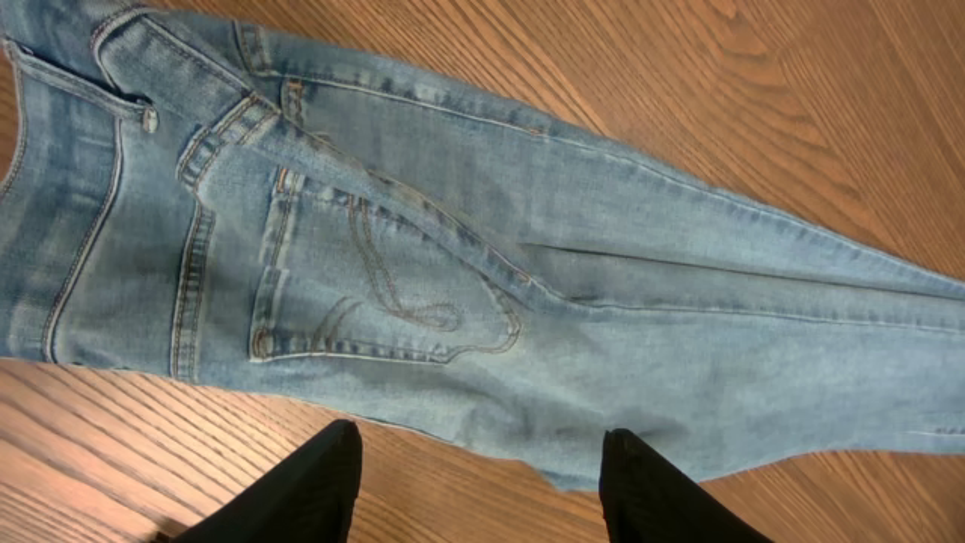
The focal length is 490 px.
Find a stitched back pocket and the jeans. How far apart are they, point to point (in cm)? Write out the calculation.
Stitched back pocket: pixel (367, 294), depth ≈ 27.7 cm
Jeans: pixel (309, 227), depth ≈ 26.0 cm
Offset across the image ≈ 4.5 cm
Depth offset = 27.7 - 26.0 = 1.7 cm
Straight-line distance = sqrt(offset across the image^2 + depth offset^2) = sqrt(4.5^2 + 1.7^2) = 4.8 cm
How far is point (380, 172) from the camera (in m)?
0.28
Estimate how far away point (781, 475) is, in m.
0.42
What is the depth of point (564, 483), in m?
0.36
